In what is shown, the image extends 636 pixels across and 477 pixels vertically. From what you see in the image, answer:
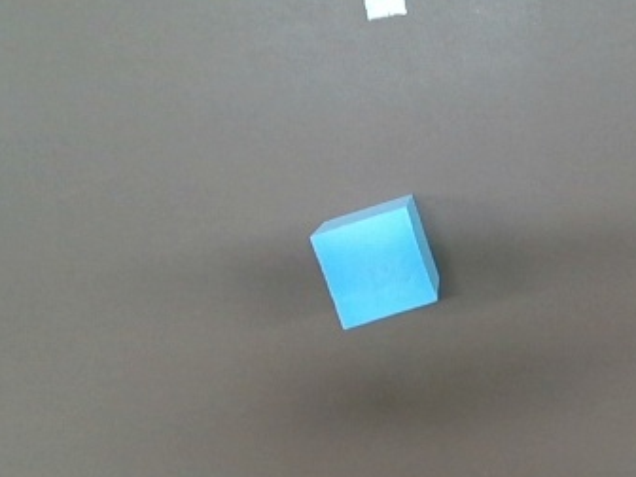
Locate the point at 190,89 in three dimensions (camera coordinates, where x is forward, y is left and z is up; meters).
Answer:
(0.488, 0.078, 0.091)

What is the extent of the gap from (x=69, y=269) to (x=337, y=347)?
188 mm

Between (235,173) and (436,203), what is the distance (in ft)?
0.430

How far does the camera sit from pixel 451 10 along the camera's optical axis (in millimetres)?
454

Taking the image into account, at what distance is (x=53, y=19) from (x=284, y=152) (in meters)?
0.160

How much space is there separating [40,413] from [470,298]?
1.044 ft

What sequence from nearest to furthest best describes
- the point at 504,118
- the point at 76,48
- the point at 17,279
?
the point at 504,118 → the point at 76,48 → the point at 17,279

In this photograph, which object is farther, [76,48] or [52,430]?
[52,430]

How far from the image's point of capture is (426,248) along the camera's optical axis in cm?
46.4

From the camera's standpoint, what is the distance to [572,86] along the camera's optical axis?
450mm

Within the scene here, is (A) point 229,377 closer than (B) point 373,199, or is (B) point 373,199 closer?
(B) point 373,199

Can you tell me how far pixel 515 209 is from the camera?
1.539ft

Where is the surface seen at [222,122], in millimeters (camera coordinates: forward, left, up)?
(489, 58, 72)

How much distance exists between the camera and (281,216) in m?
0.494

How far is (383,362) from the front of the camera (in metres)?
0.501

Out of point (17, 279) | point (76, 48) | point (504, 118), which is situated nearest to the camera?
point (504, 118)

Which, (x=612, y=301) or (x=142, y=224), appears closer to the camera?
(x=612, y=301)

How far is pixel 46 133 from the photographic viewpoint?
1.667ft

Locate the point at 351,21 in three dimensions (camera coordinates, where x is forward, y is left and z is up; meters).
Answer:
(0.465, -0.022, 0.131)

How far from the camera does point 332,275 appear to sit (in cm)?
44.1

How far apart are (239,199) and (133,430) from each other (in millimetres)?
187

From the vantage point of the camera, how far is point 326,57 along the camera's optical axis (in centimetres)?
47.2

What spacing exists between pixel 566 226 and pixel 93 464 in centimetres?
37.8
